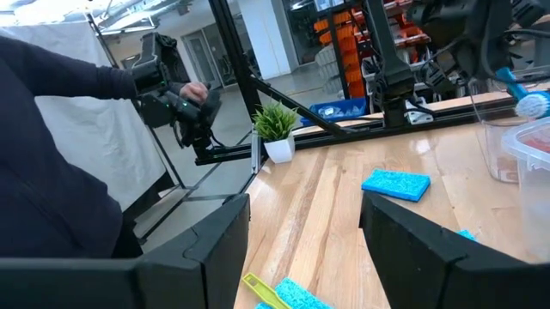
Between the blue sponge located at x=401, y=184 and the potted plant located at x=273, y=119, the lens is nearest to the blue sponge.
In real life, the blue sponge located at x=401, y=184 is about 10.5 cm long.
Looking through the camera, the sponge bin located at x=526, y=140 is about 28.6 cm away.
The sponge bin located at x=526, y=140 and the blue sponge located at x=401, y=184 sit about 21.7 cm from each other.
